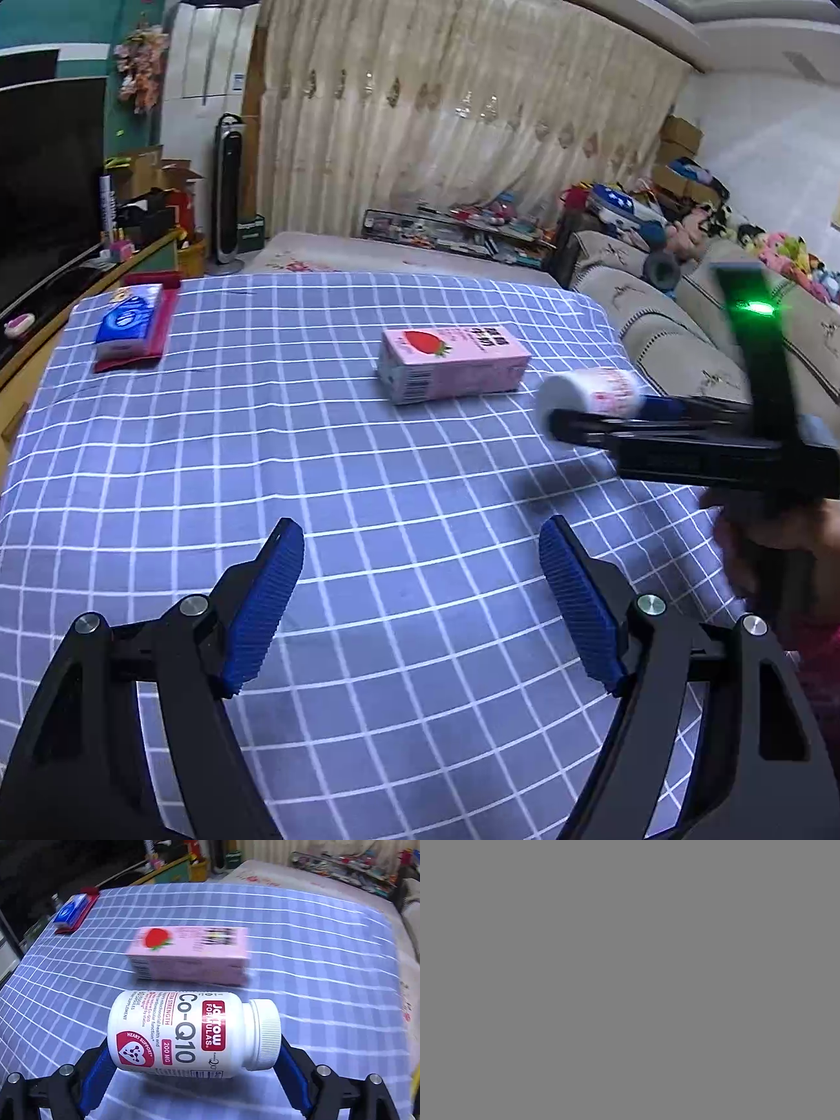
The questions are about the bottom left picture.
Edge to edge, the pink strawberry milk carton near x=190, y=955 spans 57 mm.
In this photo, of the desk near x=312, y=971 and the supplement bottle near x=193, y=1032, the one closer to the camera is the supplement bottle.
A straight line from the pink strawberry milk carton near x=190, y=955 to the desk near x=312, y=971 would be 133 mm long.
